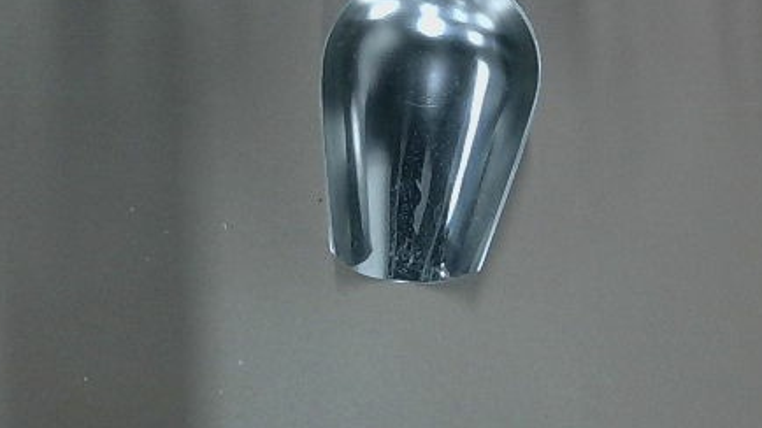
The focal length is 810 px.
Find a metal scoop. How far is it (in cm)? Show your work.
Position in the image: (431, 55)
Edge pixels: (341, 14), (524, 14)
Apparent size = 524 − 341 = 183 px
Physical size ≈ 7.9 cm
Distance from the camera = focal length × physical size / apparent size = 810 × 7.9 / 183 = 35.0 cm
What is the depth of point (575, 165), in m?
0.399
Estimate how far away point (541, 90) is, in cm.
40.2
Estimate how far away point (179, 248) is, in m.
0.379
